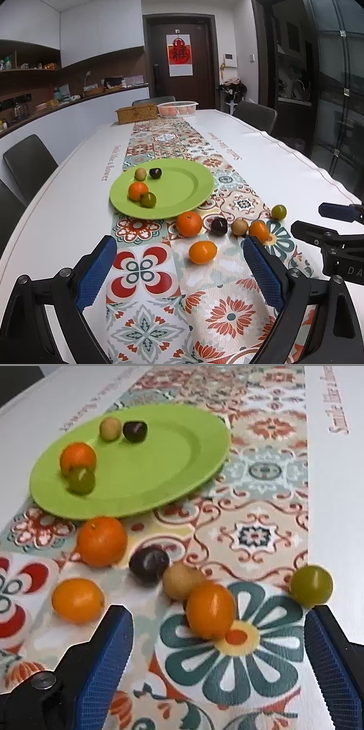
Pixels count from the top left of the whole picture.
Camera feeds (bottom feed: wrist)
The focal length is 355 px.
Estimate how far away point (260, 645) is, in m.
0.207
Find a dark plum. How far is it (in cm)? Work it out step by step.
Location: (149, 564)
Endpoints: (136, 580), (161, 548)
Size in the image = sqrt((161 - 136)**2 + (580 - 548)**2) = 41 px
Real size ~ 2.9 cm
Distance from the camera = focal length * real size / size in the image = 355 * 2.9 / 41 = 25.1 cm
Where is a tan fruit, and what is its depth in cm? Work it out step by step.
Location: (182, 581)
Endpoints: (165, 594), (194, 568)
Size in the image = sqrt((194 - 165)**2 + (594 - 568)**2) = 39 px
Real size ~ 2.6 cm
Distance from the camera = focal length * real size / size in the image = 355 * 2.6 / 39 = 23.7 cm
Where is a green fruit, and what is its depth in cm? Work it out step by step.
Location: (312, 585)
Endpoints: (298, 603), (325, 569)
Size in the image = sqrt((325 - 298)**2 + (603 - 569)**2) = 43 px
Real size ~ 2.7 cm
Distance from the camera = focal length * real size / size in the image = 355 * 2.7 / 43 = 22.3 cm
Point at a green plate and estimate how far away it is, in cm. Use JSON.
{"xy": [157, 466], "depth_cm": 35.7}
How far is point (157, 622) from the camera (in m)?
0.226
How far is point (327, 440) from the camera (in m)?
0.381
